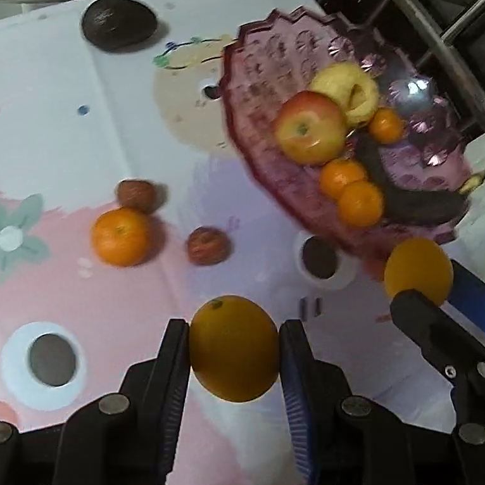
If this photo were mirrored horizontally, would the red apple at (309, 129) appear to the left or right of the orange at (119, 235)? left
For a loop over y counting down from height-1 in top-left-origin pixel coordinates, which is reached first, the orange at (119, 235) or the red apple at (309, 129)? the orange
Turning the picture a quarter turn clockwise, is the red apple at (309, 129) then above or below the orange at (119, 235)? below
